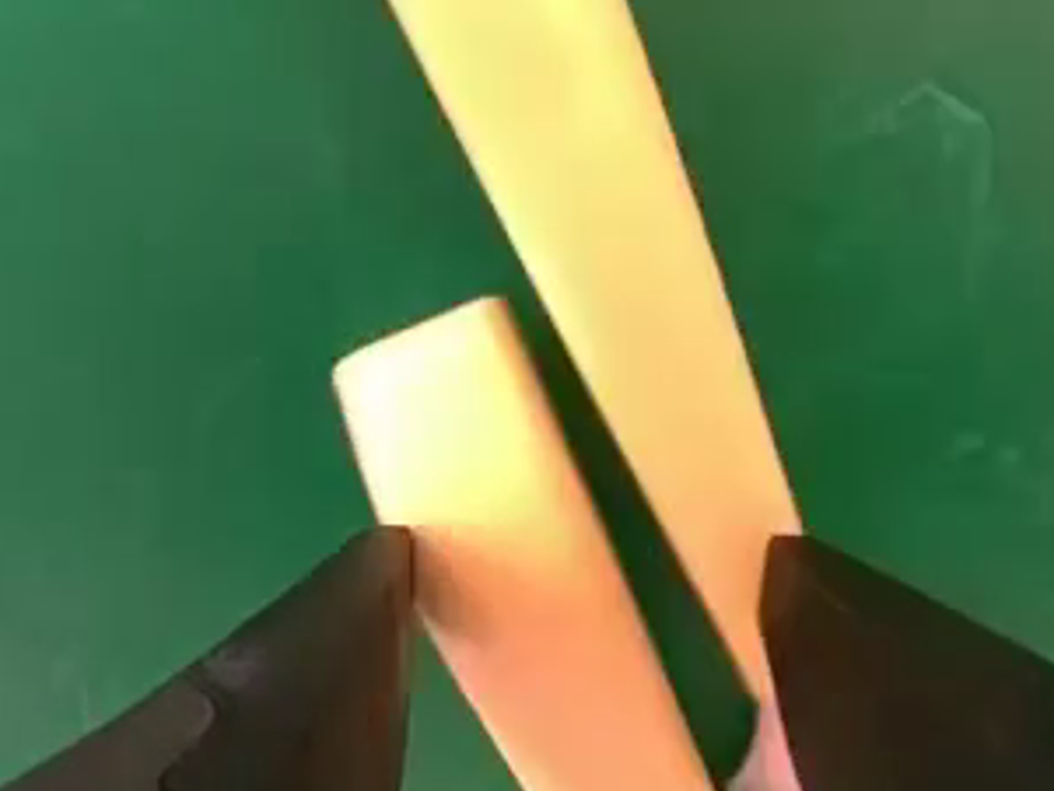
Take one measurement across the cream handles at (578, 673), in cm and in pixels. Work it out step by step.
Actual size ~ 1.7 cm
Edge pixels: (477, 717), (651, 642)
Size in the image = sqrt((651 - 477)**2 + (717 - 642)**2) = 189 px
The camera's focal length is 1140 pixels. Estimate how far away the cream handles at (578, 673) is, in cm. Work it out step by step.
Depth = focal length * actual size / size in the image = 1140 * 1.7 / 189 = 10.3 cm
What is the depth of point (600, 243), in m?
0.093
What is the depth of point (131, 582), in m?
0.117
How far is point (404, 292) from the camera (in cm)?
10.5
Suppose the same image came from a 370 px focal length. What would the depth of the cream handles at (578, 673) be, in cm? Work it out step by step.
Depth = focal length * actual size / size in the image = 370 * 1.7 / 189 = 3.3 cm
